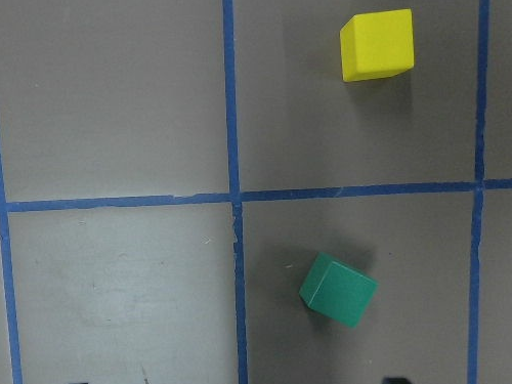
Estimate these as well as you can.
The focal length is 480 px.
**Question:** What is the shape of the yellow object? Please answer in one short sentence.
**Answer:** The yellow object is a cube.

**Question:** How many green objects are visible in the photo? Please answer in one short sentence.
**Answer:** There is one green object visible.

**Question:** Grasp planning: width of the green cube @ (338, 290) in cm? Answer in JSON.
**Answer:** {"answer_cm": 6.2}

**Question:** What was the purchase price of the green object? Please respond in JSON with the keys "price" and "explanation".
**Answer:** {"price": null, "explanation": "The purchase price of the green object cannot be determined from the photo."}

